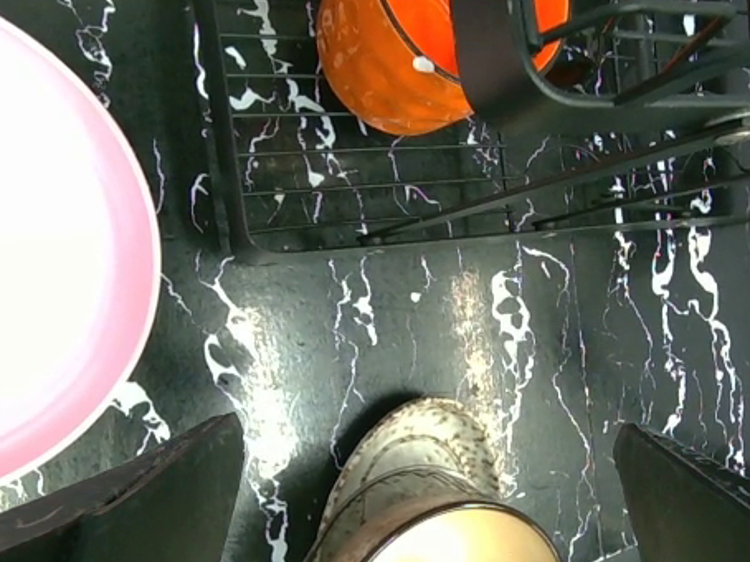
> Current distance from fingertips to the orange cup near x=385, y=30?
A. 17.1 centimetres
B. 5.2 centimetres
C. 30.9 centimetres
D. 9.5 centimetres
A
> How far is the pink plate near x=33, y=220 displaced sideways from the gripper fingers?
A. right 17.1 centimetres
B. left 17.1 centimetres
B
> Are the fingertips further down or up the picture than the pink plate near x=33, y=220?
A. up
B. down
B
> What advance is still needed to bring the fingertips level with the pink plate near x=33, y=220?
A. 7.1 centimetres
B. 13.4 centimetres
B
